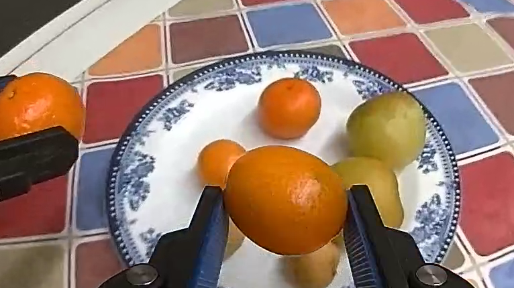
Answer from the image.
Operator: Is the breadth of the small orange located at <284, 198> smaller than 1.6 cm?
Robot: Nope.
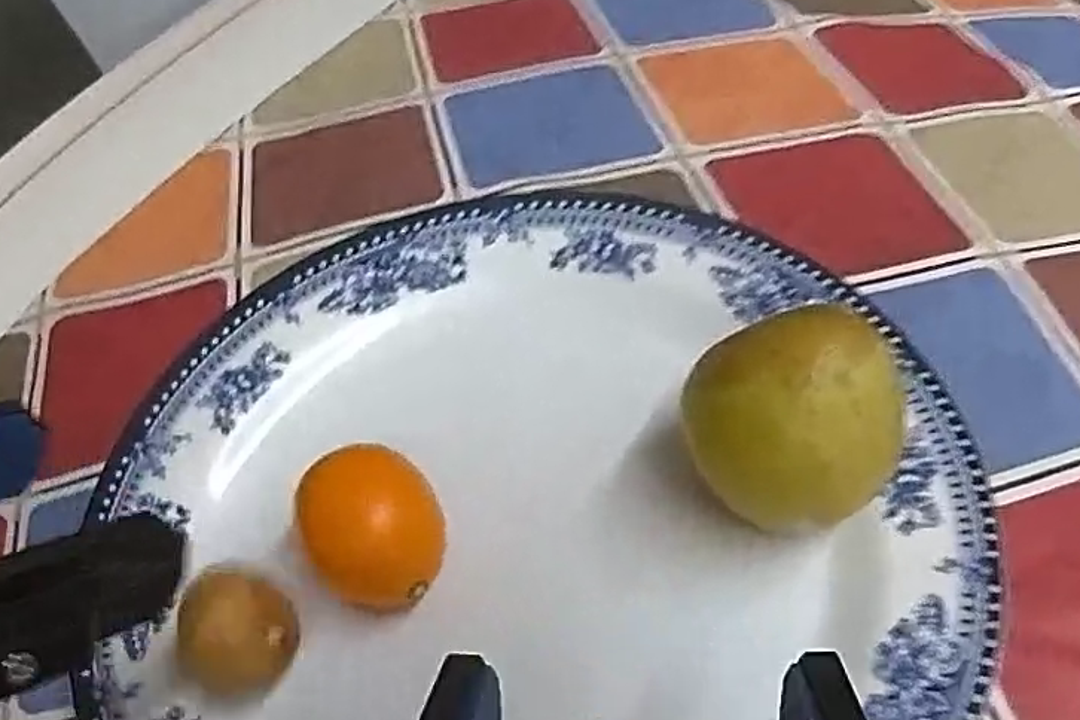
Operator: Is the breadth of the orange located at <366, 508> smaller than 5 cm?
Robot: Yep.
